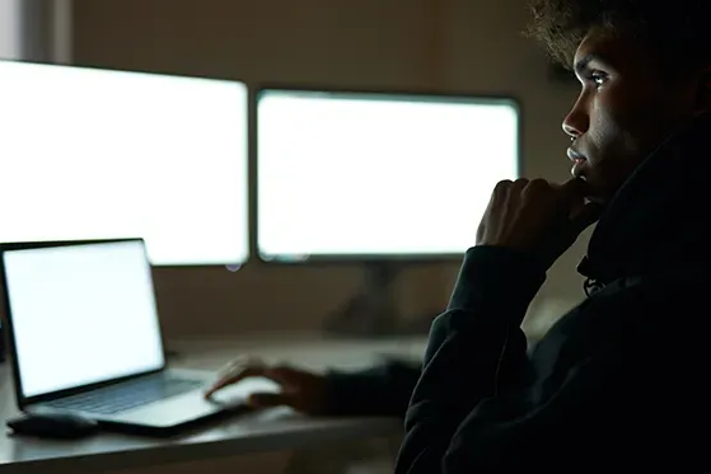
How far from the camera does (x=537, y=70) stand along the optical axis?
2089 millimetres

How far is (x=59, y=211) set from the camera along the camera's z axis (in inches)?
56.2

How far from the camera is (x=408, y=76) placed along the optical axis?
210 cm

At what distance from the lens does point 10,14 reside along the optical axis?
1.74m

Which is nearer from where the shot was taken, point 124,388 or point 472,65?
point 124,388

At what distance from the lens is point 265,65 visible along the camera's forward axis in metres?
1.92

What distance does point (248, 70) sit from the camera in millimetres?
1895

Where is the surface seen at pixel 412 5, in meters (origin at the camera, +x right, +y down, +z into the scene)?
(0.13, -0.54, 2.10)

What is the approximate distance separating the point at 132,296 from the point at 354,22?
91cm

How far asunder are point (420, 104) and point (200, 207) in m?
0.48

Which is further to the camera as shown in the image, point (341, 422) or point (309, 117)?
point (309, 117)

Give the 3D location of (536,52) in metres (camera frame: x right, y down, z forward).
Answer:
(0.42, -0.43, 2.10)

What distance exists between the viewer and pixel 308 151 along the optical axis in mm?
1678

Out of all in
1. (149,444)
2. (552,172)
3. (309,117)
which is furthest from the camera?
(552,172)

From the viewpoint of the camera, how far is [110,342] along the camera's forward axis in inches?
52.5

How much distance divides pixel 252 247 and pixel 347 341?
0.94ft

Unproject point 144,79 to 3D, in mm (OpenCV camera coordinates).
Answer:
(-355, -265, 1517)

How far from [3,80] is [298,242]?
58 centimetres

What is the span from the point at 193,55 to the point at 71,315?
2.48 ft

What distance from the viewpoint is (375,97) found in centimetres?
172

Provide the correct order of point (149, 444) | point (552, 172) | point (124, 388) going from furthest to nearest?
point (552, 172)
point (124, 388)
point (149, 444)

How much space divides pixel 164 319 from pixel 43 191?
50 centimetres

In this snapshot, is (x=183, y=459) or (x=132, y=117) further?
(x=132, y=117)
